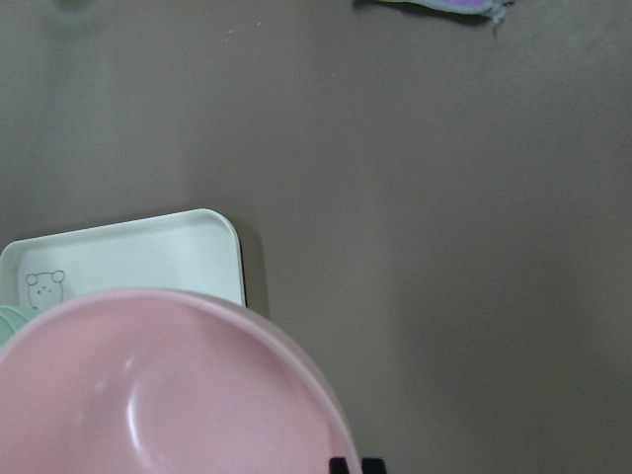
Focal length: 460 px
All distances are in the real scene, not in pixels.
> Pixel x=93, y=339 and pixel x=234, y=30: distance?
Just about 291 mm.
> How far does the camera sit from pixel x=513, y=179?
I'd estimate 302 mm.
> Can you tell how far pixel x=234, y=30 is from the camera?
The camera is 391 mm from pixel x=234, y=30.
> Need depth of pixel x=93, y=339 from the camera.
Estimated at 205 mm.
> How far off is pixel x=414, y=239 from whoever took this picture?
Estimated at 327 mm.
